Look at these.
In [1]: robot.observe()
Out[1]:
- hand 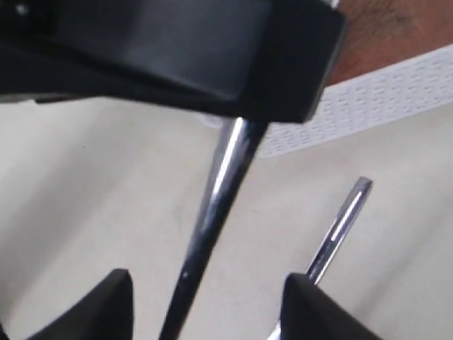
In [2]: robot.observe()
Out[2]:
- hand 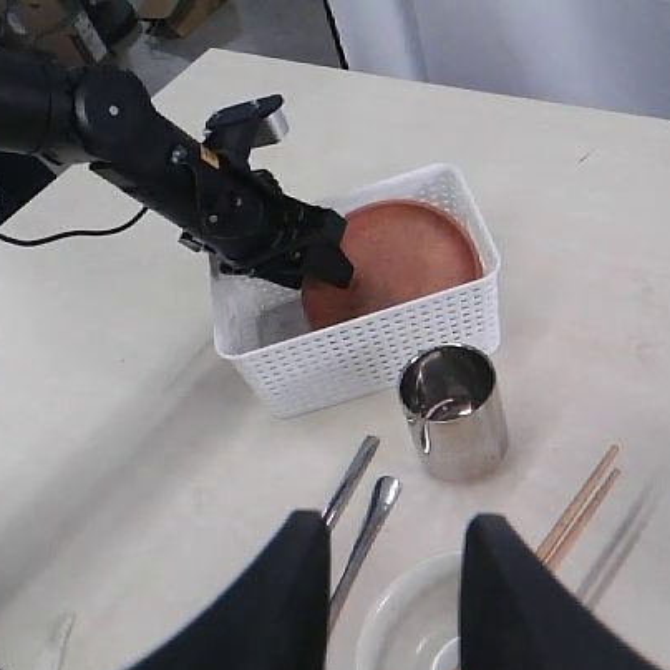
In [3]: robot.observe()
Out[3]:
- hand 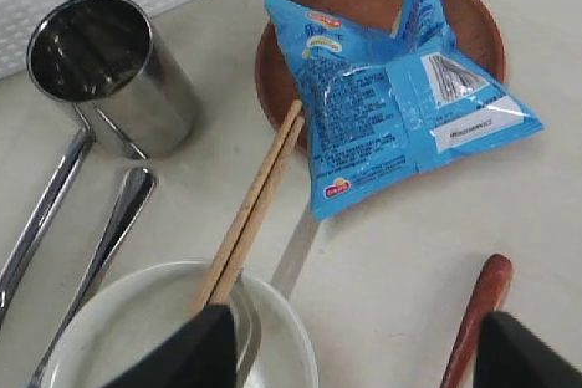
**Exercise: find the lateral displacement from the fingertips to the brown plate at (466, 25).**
Looks like 8.0 cm right.

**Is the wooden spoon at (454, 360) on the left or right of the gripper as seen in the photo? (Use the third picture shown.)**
Right, I think.

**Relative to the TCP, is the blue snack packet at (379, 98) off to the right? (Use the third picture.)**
Yes

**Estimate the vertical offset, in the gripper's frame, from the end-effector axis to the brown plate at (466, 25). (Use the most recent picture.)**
Shift 4.1 cm up to line up.

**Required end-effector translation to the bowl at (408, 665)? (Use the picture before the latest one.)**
The bowl at (408, 665) is 2.1 cm right, 25.9 cm down and 28.8 cm forward.

